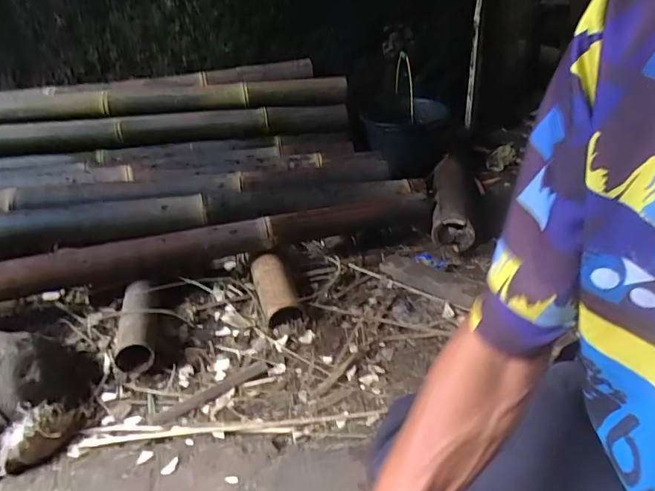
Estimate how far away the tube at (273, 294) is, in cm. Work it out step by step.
Edges: (262, 253), (288, 322)
Actual span ≈ 15.1 cm
Span in the image = sqrt((288 - 262)^2 + (322 - 253)^2) = 74 px
Focal length ≈ 460 px
Distance = focal length * actual span / span in the image = 460 * 15.1 / 74 = 93.9 cm
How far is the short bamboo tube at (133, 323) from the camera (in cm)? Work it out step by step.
Edges: (140, 280), (133, 377)
Actual span ≈ 17.7 cm
Span in the image = sqrt((140 - 133)^2 + (377 - 280)^2) = 97 px
Distance = focal length * actual span / span in the image = 460 * 17.7 / 97 = 83.9 cm
